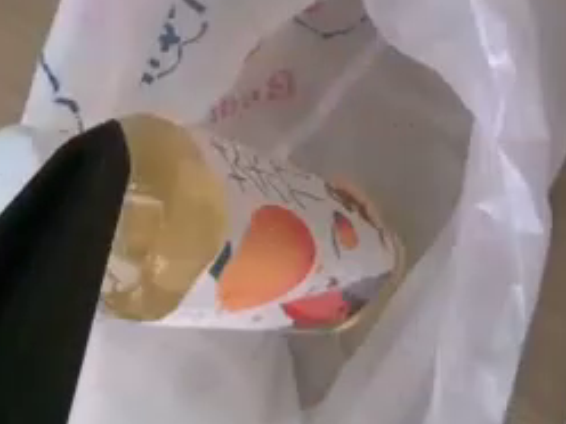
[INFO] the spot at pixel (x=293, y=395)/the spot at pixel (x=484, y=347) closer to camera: the spot at pixel (x=484, y=347)
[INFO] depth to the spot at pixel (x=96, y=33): 235 millimeters
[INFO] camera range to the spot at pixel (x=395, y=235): 329 millimeters
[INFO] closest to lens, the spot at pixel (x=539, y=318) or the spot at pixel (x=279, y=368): the spot at pixel (x=539, y=318)
